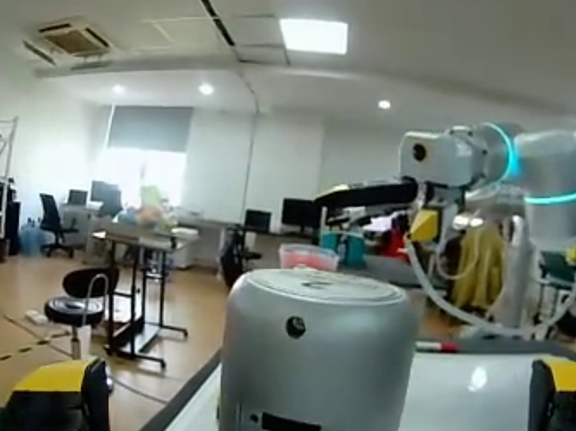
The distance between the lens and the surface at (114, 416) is 134.9 cm.
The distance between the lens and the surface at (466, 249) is 350.9 cm.
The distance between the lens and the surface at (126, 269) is 386.4 cm.
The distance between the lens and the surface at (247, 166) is 481.6 cm.
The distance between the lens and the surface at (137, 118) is 494.5 cm.
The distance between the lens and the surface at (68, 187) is 479.9 cm.
